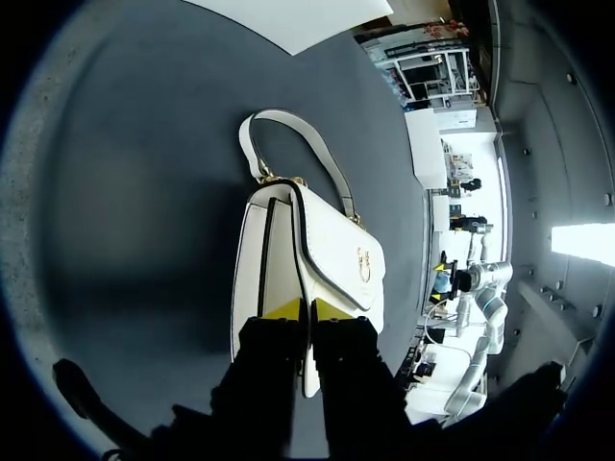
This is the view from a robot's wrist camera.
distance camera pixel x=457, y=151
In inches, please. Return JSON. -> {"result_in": 149.3}
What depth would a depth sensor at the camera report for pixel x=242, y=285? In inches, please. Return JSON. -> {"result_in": 5.5}
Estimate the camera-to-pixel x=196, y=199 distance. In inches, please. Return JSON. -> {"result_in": 5.2}
